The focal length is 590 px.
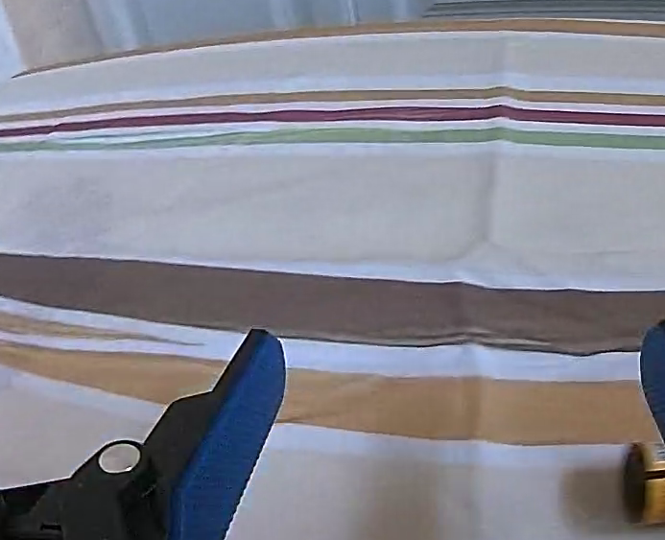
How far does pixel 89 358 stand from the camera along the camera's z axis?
0.231m

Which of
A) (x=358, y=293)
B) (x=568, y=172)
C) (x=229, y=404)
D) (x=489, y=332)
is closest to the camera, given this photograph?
(x=229, y=404)

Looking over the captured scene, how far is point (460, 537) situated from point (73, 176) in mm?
292

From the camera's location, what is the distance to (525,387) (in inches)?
7.15

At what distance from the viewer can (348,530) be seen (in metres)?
0.163

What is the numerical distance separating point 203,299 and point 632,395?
0.546 feet

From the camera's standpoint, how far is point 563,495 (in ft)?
0.504

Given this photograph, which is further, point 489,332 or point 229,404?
point 489,332

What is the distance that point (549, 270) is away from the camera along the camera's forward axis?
0.695 ft

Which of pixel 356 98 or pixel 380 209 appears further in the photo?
pixel 356 98

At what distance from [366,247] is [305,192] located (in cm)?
5.0

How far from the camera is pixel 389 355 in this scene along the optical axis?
0.203m

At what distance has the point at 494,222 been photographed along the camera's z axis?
0.775 feet

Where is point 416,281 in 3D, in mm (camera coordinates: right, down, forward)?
(32, 4, 223)

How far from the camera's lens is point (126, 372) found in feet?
0.727

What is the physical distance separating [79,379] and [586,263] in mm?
207

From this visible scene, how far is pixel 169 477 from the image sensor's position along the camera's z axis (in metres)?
0.083

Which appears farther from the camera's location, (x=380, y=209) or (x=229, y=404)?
(x=380, y=209)

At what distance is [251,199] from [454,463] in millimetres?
161

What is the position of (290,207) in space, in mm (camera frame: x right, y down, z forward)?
(-20, -28, 270)

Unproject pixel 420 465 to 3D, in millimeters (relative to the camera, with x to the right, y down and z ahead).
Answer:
(25, 60, 172)

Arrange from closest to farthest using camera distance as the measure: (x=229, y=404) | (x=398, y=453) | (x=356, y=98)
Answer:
(x=229, y=404) → (x=398, y=453) → (x=356, y=98)

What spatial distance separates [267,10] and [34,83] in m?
0.330
